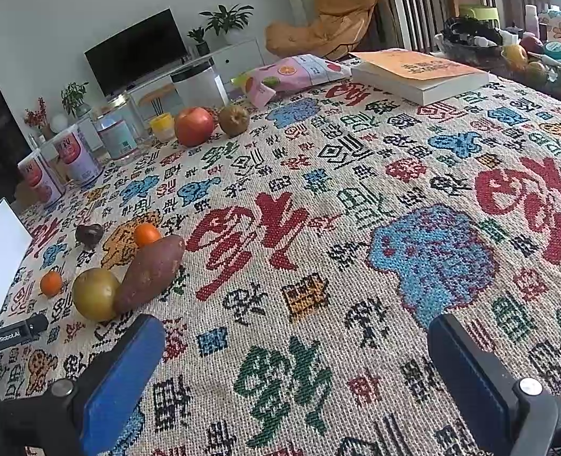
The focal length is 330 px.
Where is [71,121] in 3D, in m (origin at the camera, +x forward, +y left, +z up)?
(2.559, 2.008, 1.002)

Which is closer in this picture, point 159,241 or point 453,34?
point 159,241

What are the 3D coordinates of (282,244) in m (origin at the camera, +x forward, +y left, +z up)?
(0.278, -0.001, -0.014)

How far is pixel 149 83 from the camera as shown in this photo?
8.308 feet

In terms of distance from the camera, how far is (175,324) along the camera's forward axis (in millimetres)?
246

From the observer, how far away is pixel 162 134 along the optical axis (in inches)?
23.29

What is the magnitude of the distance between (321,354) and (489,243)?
0.15 meters

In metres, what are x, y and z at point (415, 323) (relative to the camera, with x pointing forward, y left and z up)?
(0.186, -0.083, -0.060)

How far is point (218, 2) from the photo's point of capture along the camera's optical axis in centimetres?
240.0

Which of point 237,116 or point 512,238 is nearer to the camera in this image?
point 512,238

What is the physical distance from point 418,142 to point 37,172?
0.70 meters

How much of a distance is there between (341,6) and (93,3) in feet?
7.18

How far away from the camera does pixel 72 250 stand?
15.93 inches

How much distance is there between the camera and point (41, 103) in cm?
241.5

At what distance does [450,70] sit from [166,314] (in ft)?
1.60

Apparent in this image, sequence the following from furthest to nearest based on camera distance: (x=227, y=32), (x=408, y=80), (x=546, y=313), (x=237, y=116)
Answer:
(x=227, y=32) → (x=237, y=116) → (x=408, y=80) → (x=546, y=313)

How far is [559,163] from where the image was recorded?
23.5 centimetres

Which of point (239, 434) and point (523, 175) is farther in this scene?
point (523, 175)

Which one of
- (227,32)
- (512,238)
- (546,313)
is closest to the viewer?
(546,313)

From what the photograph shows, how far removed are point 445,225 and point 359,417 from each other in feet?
0.52

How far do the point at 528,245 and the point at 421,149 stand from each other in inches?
6.54

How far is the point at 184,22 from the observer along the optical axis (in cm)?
243.3

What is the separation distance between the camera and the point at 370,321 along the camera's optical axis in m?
0.20
